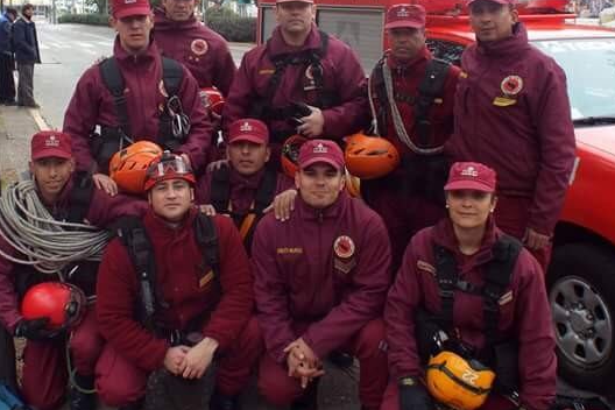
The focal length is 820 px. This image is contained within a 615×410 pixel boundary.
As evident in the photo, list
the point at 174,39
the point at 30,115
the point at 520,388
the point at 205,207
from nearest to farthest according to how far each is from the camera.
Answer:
1. the point at 520,388
2. the point at 205,207
3. the point at 174,39
4. the point at 30,115

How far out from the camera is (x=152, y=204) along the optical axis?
3657mm

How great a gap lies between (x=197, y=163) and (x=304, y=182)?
994 millimetres

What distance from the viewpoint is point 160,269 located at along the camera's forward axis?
11.9 ft

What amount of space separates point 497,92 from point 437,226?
0.87 m

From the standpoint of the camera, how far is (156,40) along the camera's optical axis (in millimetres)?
5591

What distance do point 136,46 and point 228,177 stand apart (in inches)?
33.9

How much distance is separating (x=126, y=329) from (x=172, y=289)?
26 cm

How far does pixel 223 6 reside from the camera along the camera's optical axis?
60.7 metres

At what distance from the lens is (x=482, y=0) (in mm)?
3848

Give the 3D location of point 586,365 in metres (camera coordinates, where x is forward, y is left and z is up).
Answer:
(4.11, -1.42, -0.82)

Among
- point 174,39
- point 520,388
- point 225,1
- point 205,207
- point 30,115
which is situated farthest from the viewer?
point 225,1

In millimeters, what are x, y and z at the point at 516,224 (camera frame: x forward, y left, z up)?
(3988, -1030, -95)

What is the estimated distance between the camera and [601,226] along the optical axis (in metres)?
4.00

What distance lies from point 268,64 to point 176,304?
4.98 ft

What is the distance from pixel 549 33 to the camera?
17.2 feet

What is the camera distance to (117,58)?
175 inches

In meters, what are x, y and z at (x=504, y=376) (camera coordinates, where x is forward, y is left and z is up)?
(3.26, -0.79, -0.69)

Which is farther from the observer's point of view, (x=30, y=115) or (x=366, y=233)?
(x=30, y=115)

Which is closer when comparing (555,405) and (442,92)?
(555,405)

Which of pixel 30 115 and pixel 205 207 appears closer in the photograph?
pixel 205 207

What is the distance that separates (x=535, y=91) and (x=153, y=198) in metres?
1.83

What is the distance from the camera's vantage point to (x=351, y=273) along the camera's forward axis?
368 centimetres
